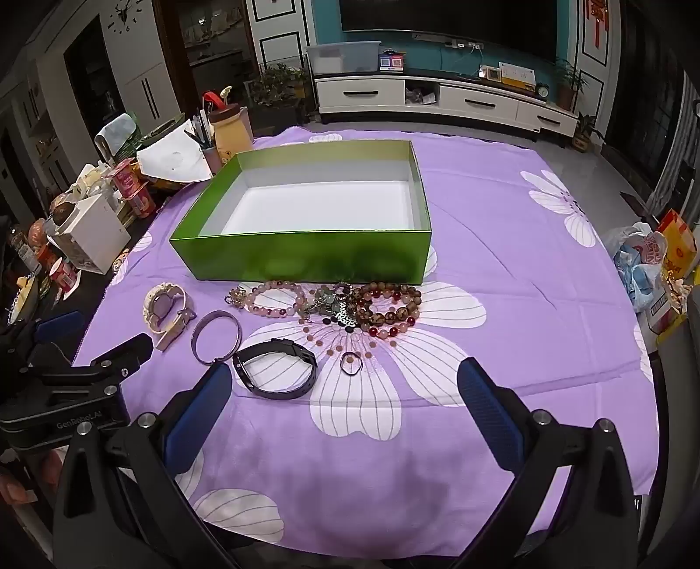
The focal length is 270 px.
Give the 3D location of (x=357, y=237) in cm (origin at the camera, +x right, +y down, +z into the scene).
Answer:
(0.9, -4.1, 22.9)

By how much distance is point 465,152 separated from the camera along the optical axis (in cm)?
45.7

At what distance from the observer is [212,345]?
25.2cm

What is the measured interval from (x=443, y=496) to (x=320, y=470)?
0.101 metres

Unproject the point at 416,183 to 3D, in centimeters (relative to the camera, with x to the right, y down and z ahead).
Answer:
(8.4, -12.1, 30.0)

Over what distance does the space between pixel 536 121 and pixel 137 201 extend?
231.4cm

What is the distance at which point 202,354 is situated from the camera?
246mm

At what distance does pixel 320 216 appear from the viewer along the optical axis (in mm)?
356

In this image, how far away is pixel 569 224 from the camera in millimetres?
318

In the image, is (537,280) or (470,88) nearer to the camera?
(537,280)

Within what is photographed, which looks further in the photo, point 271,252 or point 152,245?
point 152,245

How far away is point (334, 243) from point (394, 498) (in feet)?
0.726

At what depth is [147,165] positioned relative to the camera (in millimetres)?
384

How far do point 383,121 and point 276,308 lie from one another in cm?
186.1

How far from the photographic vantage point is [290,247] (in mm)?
246

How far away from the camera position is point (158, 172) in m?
0.383

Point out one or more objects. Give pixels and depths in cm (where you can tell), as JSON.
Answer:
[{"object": "box", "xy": [298, 258], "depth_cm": 25.9}, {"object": "black band", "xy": [276, 368]}, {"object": "bangle", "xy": [217, 337]}, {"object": "small ring", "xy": [351, 363]}]

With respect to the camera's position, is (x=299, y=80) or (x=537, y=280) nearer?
(x=537, y=280)
